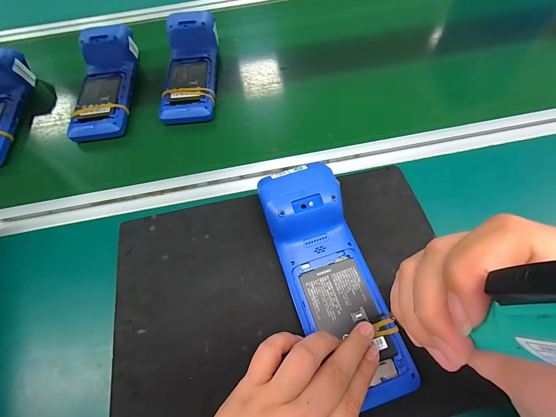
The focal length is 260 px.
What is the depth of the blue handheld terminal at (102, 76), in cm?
42.5
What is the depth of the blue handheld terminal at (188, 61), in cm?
42.8
